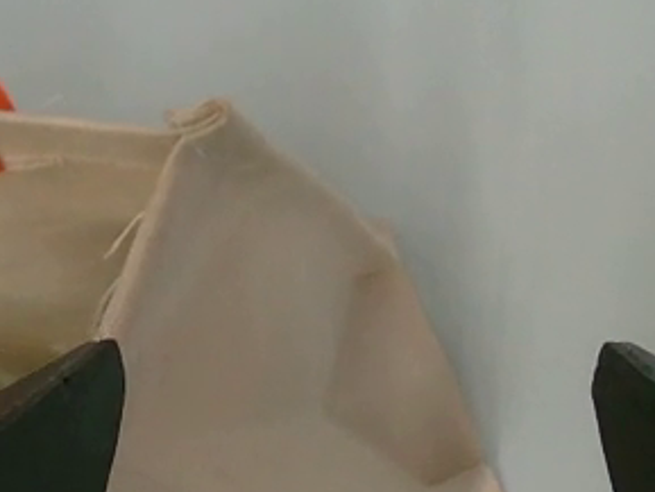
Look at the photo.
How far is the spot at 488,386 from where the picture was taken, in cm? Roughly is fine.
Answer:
39 centimetres
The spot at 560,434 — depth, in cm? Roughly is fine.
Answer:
38 centimetres
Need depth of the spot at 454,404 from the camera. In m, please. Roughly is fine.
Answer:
0.37 metres
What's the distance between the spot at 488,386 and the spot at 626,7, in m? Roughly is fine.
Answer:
0.19 metres
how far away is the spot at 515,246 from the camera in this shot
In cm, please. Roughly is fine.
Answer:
40 centimetres
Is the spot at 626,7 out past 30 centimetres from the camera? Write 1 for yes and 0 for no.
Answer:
1
